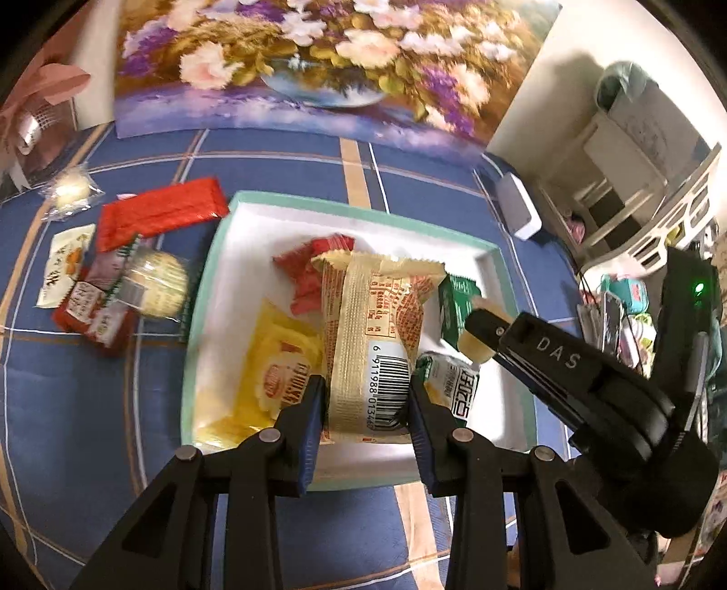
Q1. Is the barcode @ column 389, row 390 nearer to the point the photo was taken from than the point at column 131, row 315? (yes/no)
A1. yes

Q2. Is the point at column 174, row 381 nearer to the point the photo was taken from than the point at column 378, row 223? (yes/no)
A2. yes

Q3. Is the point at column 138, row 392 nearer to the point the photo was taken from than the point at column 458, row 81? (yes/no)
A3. yes

